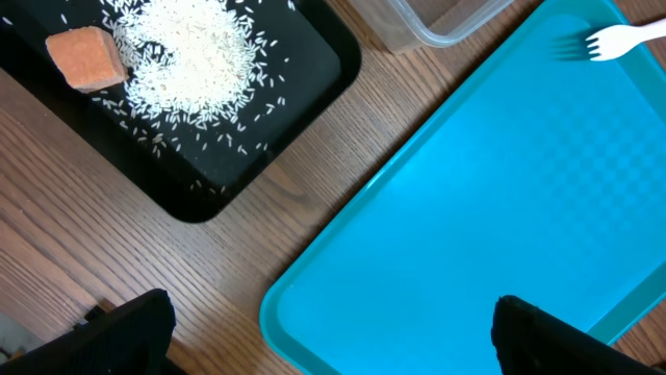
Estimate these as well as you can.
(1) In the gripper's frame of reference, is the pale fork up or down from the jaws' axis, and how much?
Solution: up by 2.5 inches
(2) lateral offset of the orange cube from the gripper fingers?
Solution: left by 6.9 inches
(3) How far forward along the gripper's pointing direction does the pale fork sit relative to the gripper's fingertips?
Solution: 8.9 inches
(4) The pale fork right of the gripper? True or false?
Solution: true
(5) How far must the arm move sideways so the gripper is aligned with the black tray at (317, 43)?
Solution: left by 0.5 inches
